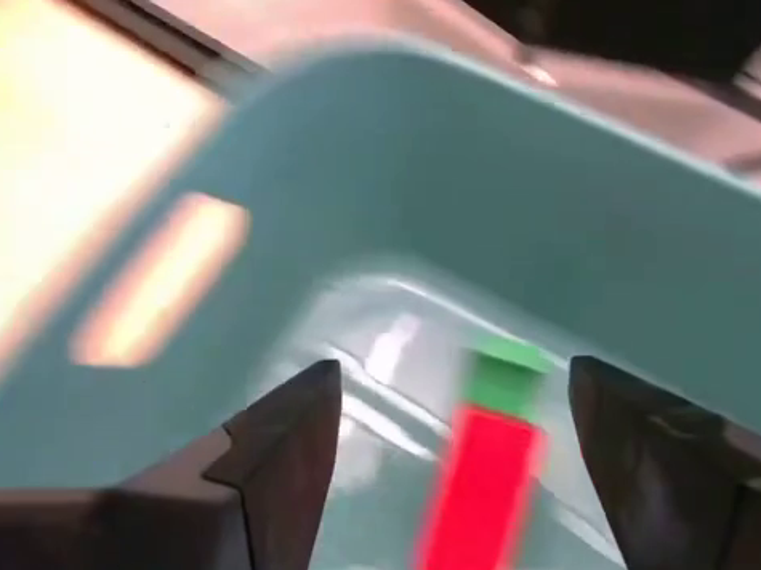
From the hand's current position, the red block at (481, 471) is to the right.
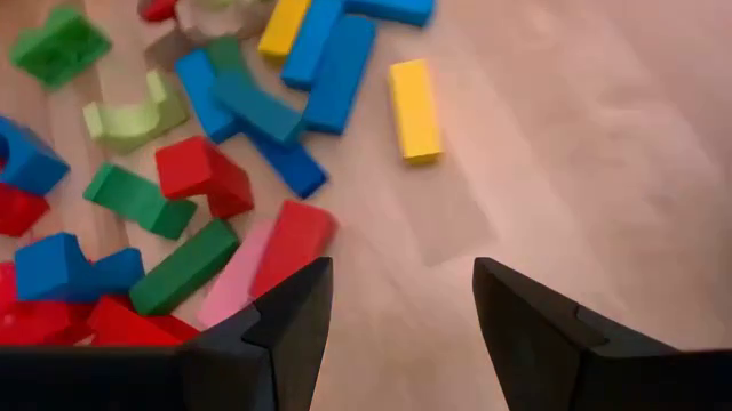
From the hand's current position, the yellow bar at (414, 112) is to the right.
